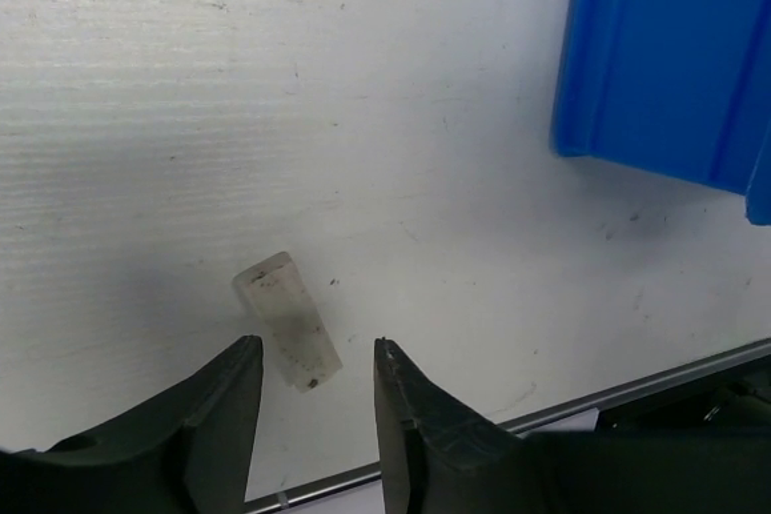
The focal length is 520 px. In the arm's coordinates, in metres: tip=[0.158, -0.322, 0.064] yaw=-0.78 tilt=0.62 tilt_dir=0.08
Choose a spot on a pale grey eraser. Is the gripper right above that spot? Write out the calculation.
Pale grey eraser: at (288, 320)
Where the gripper would land: (271, 293)
Offset right in the image ≈ 0.006 m
Offset up in the image ≈ -0.012 m
Image right, in the arm's axes = (cos(yaw), sin(yaw)) = (cos(-0.78), sin(-0.78)) = (0.711, -0.703)
Image up, in the arm's axes = (-sin(yaw), cos(yaw)) = (0.703, 0.711)
Move = offset right × image right + offset up × image up = 0.006 × (0.711, -0.703) + (-0.012) × (0.703, 0.711) = (-0.004, -0.013) m
Target = tip + move = (0.158, -0.322) + (-0.004, -0.013) = (0.154, -0.335) m
Length of the move = √((-0.004)² + (-0.013)²) = 0.014 m
Lined up (within 0.02 m)? 0.014 < 0.02, so yes
